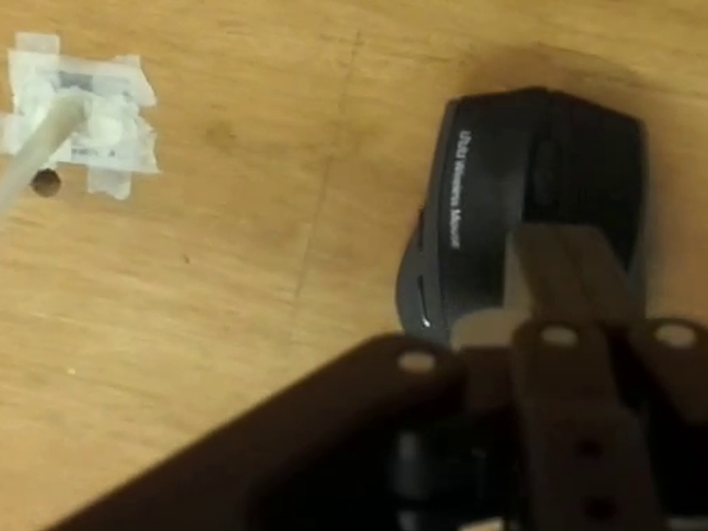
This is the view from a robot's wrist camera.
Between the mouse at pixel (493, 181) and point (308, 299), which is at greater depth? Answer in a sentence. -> From the camera's viewpoint, the farther of the mouse at pixel (493, 181) and point (308, 299) is point (308, 299).
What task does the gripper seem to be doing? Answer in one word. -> Grasping
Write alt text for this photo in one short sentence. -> A gripper reaches over a black wireless mouse on a wooden surface, with a taped-down pale rod nearby.
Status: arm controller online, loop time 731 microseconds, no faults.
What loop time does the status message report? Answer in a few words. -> 731 microseconds
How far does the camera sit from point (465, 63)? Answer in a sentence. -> From where the picture was taken, point (465, 63) is about 27.6 centimeters away.
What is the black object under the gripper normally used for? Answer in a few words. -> Controlling a computer's pointer
